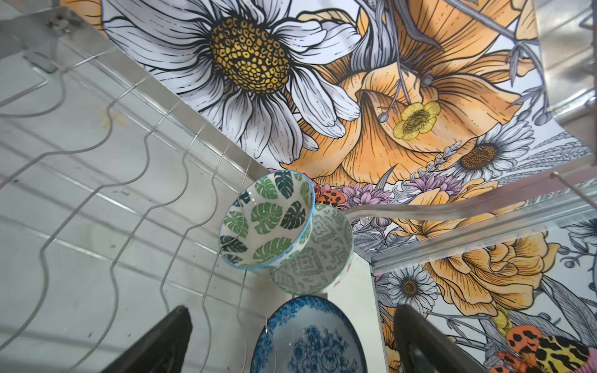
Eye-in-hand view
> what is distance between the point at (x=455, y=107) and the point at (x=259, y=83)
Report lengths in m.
0.283 metres
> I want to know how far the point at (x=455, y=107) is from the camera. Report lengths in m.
0.300 metres
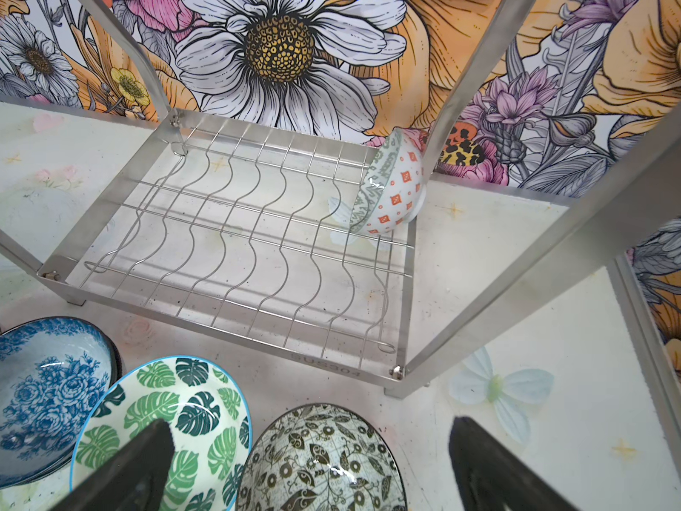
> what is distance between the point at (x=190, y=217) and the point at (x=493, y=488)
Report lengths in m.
0.420 metres
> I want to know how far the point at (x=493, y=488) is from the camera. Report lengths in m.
0.071 metres
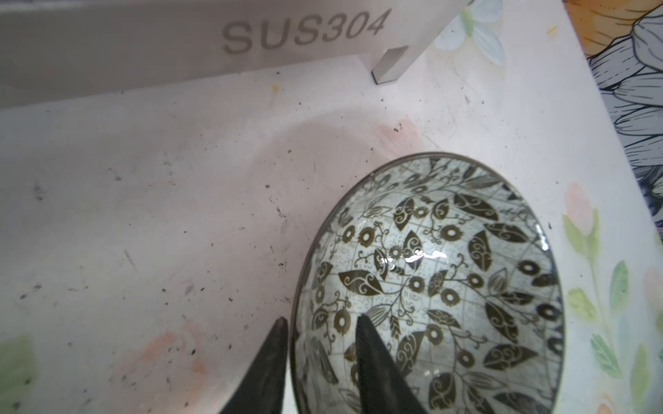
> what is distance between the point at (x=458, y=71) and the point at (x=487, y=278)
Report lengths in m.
0.156 metres
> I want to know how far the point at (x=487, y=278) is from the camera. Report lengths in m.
0.117 metres
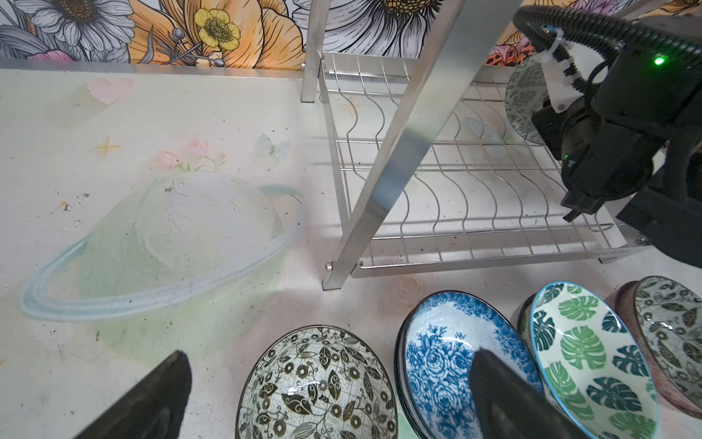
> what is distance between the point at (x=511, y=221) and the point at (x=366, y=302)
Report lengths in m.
0.237 metres
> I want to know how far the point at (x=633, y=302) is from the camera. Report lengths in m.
0.301 metres
